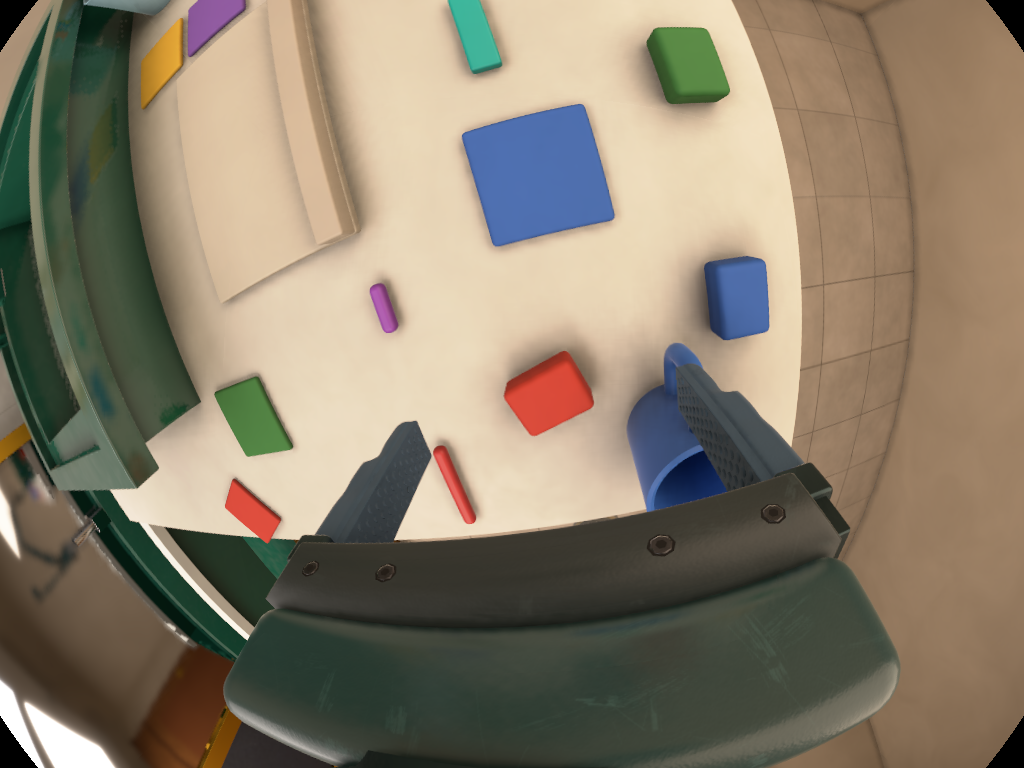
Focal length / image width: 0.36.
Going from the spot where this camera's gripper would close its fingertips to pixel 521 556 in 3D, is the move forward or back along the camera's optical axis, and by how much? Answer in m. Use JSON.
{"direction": "back", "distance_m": 0.092}

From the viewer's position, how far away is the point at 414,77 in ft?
0.514

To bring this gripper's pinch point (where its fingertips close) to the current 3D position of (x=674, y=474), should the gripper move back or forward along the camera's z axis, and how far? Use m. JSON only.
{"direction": "forward", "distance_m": 0.072}

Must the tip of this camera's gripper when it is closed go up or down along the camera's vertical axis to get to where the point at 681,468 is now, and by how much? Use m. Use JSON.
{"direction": "down", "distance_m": 0.044}

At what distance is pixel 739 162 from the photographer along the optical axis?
16.0 cm

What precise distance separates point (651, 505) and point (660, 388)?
0.078 metres

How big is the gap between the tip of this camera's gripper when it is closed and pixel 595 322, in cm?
8.5

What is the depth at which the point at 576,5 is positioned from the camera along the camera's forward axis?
129 mm

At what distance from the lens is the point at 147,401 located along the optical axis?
0.207 metres

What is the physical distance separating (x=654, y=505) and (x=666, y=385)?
0.228 feet

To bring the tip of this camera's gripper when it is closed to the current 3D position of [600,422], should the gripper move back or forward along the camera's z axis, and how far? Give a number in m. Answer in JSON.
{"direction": "forward", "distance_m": 0.087}

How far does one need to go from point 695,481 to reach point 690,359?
0.096m

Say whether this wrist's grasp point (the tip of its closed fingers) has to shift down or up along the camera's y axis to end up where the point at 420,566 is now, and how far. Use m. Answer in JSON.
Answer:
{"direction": "down", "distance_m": 0.021}

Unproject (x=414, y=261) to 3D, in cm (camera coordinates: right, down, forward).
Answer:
(-5.8, -7.3, 20.5)

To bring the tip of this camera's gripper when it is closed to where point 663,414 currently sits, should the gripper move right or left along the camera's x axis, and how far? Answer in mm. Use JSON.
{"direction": "right", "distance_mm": 70}

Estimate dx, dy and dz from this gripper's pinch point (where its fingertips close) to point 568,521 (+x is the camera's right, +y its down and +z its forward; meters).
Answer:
(0.031, 0.097, 0.127)

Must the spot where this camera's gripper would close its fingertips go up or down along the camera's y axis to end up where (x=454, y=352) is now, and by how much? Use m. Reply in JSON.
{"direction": "up", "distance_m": 0.033}

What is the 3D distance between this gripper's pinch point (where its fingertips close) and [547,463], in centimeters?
11.4

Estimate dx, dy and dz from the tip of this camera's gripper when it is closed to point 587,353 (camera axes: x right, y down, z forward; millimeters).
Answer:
(32, -32, 69)

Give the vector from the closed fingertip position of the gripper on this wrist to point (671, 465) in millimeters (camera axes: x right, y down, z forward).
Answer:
(61, 25, 8)
